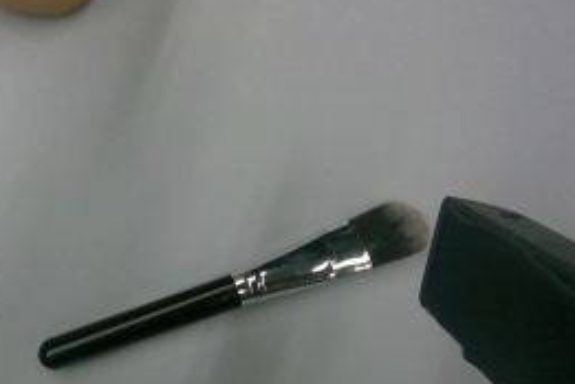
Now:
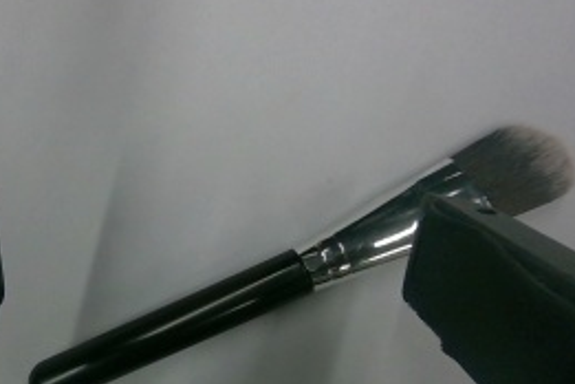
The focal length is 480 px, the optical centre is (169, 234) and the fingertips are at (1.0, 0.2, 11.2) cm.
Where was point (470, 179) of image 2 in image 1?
[357, 236]
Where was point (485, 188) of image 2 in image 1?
[368, 243]
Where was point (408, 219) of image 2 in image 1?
[313, 261]
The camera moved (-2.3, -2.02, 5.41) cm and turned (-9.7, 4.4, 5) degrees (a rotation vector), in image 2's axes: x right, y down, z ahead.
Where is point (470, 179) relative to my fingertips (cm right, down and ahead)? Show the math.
Same point in image 1: (357, 236)
Lens distortion: small
Without the rotation = (357, 236) rotated by (9.7, -4.4, -5) degrees = (314, 140)
Disparity in x = 314 - 470 = -156 px
Pixels from centre = 314 - 169 = 145 px
Depth = (focal length * move right - pixels from centre * move ahead) / disparity = (480 * (-2.3) - 145 * 5.41) / (-156) = (-1104 - 784.45) / (-156) = -1888.45 / (-156) = 12.1 cm
Right of the camera = (x - centre x) * depth / focal length = (470 - 169) * 12.1 / 480 = 7.6 cm
Down from the camera = (y - centre y) * depth / focal length = (179 - 234) * 12.1 / 480 = -1.4 cm
Offset = (right, down, depth) - fingertips = (7.6, -1.4, 12.1) - (1.0, 0.2, 11.2) = (6.6, -1.6, 0.9) cm
If I closed now, would that point be between the fingertips? no
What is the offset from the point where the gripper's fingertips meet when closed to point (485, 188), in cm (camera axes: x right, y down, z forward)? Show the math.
Same point in image 1: (368, 243)
Lens distortion: small
Without the rotation = (368, 243) rotated by (9.7, -4.4, -5) degrees = (325, 146)
Disparity in x = 325 - 485 = -160 px
Pixels from centre = 325 - 169 = 156 px
Depth = (focal length * move right - pixels from centre * move ahead) / disparity = (480 * (-2.3) - 156 * 5.41) / (-160) = (-1104 - 843.96) / (-160) = -1947.96 / (-160) = 12.2 cm
Right of the camera = (x - centre x) * depth / focal length = (485 - 169) * 12.2 / 480 = 8.0 cm
Down from the camera = (y - centre y) * depth / focal length = (188 - 234) * 12.2 / 480 = -1.2 cm
Offset = (right, down, depth) - fingertips = (8.0, -1.2, 12.2) - (1.0, 0.2, 11.2) = (7.0, -1.4, 1.0) cm
If I closed now, would that point be between the fingertips? no
